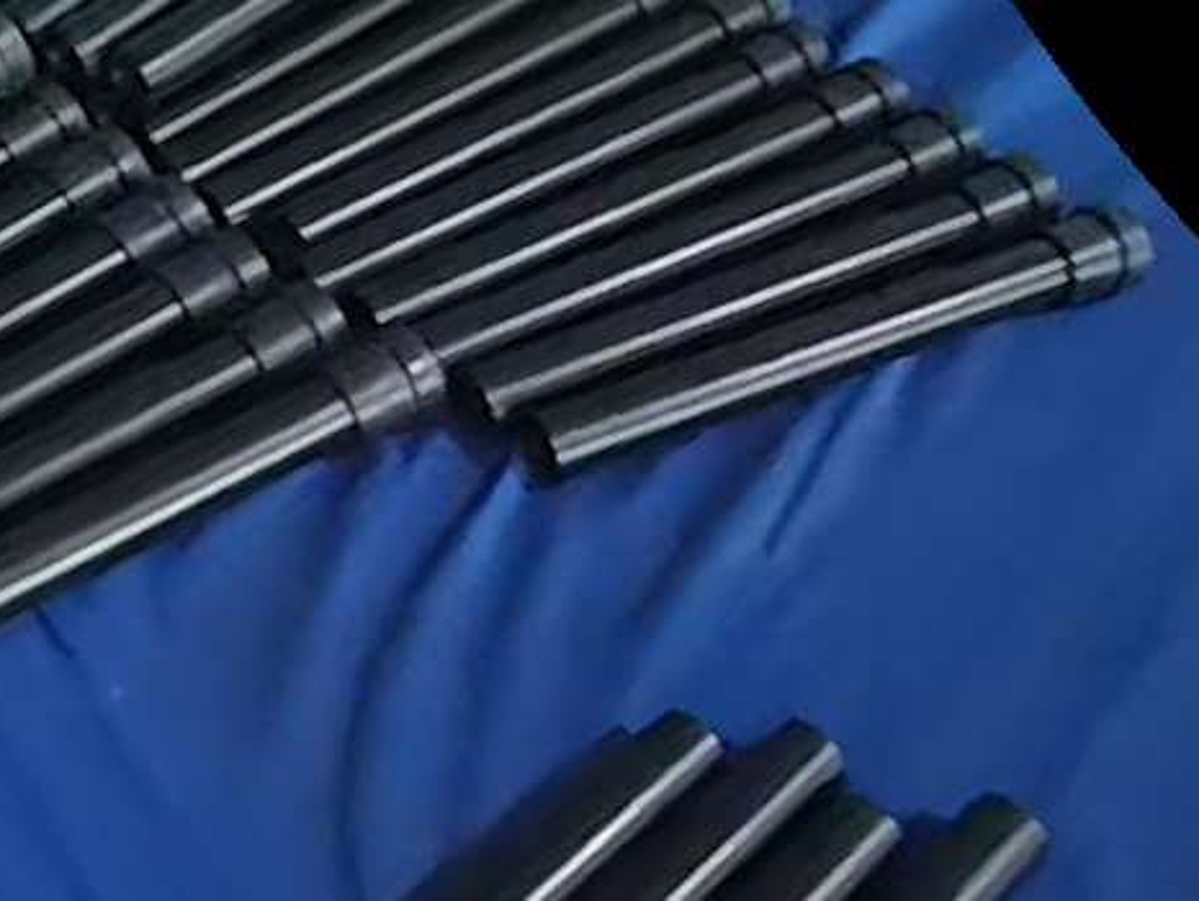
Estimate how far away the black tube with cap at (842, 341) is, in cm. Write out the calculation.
Opposite edges: (545, 452), (1147, 234)
Real size ≈ 22.3 cm
Size in the image = sqrt((1147 - 545)^2 + (452 - 234)^2) = 640 px
Focal length ≈ 1660 px
Distance from the camera = focal length * real size / size in the image = 1660 * 22.3 / 640 = 57.8 cm
